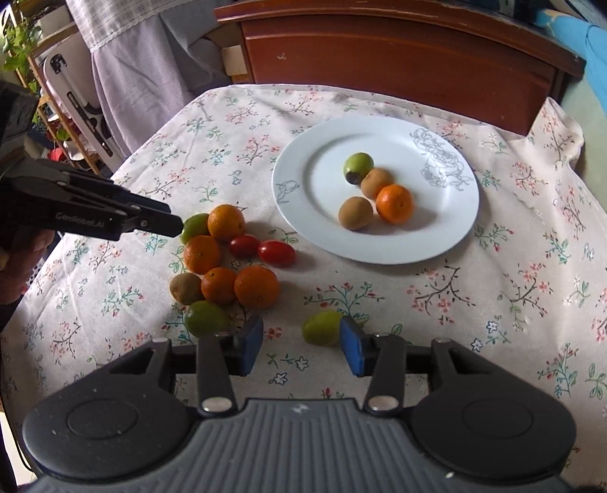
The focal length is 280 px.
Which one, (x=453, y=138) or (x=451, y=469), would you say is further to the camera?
(x=453, y=138)

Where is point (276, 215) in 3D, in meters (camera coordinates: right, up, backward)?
(-0.023, 0.037, -0.262)

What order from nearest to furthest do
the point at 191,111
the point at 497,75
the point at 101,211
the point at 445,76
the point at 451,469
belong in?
the point at 451,469
the point at 101,211
the point at 497,75
the point at 445,76
the point at 191,111

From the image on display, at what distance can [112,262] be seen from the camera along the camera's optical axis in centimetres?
26.0

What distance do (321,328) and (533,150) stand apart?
0.345m

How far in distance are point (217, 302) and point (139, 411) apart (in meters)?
0.161

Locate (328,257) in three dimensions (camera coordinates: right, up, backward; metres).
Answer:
(0.022, -0.002, -0.230)

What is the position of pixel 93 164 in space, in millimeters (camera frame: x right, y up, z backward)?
(-707, 311, -735)

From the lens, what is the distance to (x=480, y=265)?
0.202m

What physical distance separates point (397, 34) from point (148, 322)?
16.04 inches

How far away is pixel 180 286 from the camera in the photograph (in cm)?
20.7

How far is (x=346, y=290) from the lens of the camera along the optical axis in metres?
0.209

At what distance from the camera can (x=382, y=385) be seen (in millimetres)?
65

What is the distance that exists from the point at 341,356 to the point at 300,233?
0.102 metres

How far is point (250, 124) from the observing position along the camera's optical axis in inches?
14.23

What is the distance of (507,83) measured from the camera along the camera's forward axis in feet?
0.735

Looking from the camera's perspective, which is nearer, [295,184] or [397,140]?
[295,184]

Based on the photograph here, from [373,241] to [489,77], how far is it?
0.868ft

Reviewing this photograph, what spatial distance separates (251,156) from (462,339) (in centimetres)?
28.9

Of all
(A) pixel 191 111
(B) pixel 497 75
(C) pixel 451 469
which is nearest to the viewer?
(C) pixel 451 469

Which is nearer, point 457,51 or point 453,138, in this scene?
point 457,51

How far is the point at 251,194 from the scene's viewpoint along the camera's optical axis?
0.926 ft

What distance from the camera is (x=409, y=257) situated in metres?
0.207
